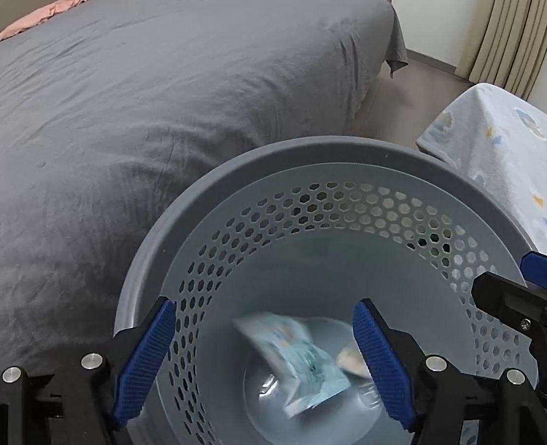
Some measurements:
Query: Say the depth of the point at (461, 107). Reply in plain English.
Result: The point at (461, 107) sits 0.44 meters from the camera.
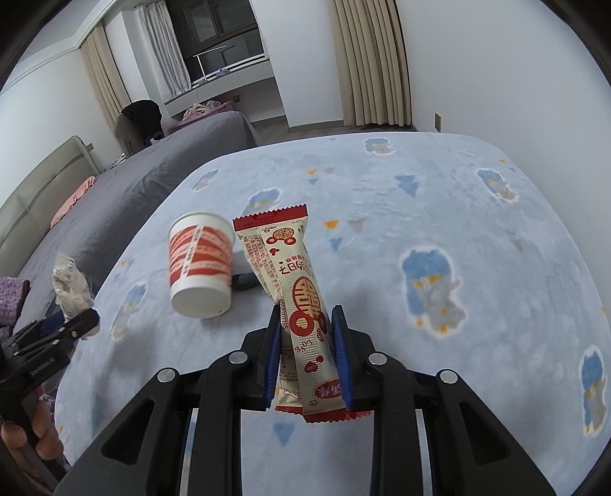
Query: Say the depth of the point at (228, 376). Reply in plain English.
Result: The point at (228, 376) sits 0.06 meters from the camera.
